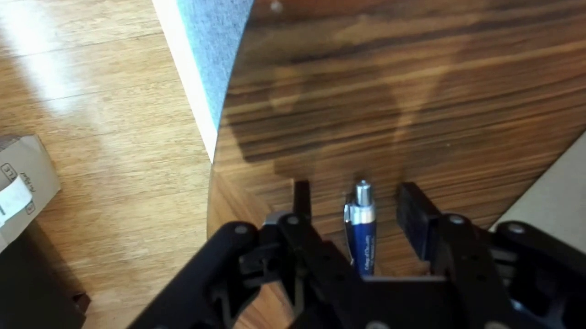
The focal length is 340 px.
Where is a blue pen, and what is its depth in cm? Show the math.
Pixel: (365, 245)
Edges: (345, 229), (376, 227)
Size in pixels = √((376 − 345)² + (229 − 227)²) = 31 px
Physical size ≈ 1.5 cm
Depth = focal length × physical size ÷ size in pixels = 340 × 1.5 ÷ 31 = 16.5 cm
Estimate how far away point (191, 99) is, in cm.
66.9
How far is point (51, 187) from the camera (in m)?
1.11
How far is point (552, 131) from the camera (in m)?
0.16
